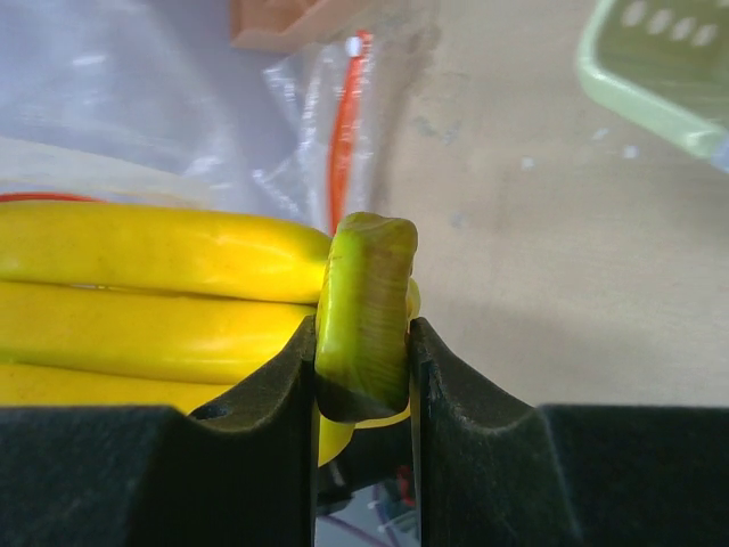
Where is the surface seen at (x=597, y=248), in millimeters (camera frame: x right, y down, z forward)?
(134, -18, 264)

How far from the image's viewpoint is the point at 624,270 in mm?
251

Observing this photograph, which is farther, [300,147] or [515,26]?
[300,147]

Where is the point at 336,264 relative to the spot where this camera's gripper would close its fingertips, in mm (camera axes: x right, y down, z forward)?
(-8, -20, -28)

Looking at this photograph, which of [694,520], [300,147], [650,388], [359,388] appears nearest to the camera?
[694,520]

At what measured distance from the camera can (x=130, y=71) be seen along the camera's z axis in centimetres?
55.6

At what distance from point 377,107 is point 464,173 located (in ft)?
0.413

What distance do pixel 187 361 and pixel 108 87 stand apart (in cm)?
53.7

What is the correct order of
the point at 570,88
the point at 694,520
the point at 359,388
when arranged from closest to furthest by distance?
the point at 694,520 < the point at 359,388 < the point at 570,88

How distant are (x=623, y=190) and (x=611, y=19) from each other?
0.110 meters

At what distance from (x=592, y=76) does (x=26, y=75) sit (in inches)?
24.02

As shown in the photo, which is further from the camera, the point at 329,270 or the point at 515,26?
the point at 515,26

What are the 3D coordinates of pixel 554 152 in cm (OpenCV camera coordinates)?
(11.6, -8.1, 28.2)

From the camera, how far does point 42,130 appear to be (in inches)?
20.60

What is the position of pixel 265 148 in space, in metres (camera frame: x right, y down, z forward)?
(-0.155, -0.191, 0.651)

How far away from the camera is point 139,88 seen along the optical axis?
564 millimetres

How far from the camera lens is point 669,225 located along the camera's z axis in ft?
0.746

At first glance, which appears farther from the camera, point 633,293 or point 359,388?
point 633,293

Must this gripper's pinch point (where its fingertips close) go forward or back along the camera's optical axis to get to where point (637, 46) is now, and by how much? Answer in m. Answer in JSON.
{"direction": "forward", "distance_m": 0.021}

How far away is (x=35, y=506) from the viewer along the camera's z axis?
0.099ft

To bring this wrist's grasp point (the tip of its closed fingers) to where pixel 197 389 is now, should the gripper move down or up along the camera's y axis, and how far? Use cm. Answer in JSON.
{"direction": "down", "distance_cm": 2.5}

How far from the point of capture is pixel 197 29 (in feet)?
1.917

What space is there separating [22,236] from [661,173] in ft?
0.948

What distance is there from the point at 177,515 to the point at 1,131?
649 mm

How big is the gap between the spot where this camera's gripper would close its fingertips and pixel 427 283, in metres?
0.274

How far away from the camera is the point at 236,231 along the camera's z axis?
166 millimetres

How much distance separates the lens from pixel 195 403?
0.160 m
